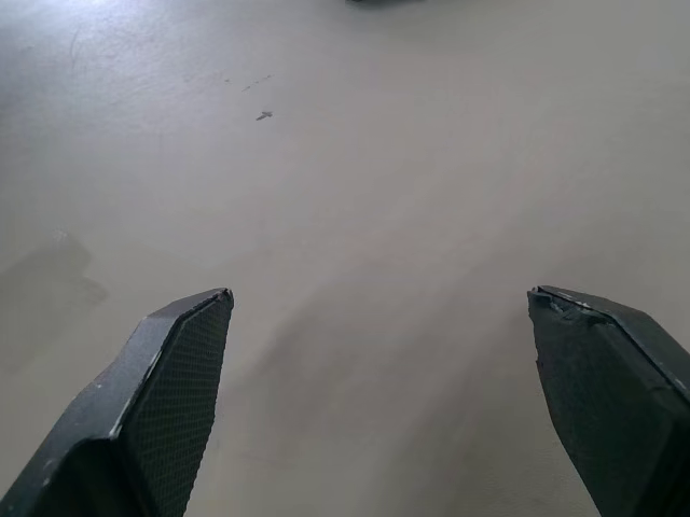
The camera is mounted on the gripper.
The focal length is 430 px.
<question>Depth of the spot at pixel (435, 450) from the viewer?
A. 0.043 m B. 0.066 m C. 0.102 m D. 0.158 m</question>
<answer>C</answer>
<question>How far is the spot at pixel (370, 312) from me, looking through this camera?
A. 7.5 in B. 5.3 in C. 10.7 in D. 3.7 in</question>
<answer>B</answer>
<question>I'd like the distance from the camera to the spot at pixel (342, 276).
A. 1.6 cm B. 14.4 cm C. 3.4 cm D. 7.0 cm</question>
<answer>B</answer>
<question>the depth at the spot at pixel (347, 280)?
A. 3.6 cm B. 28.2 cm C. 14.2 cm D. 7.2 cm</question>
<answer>C</answer>
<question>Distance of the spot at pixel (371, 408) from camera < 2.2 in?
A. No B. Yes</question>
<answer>A</answer>
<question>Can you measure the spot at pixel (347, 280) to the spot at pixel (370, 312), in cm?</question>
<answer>1.5 cm.</answer>
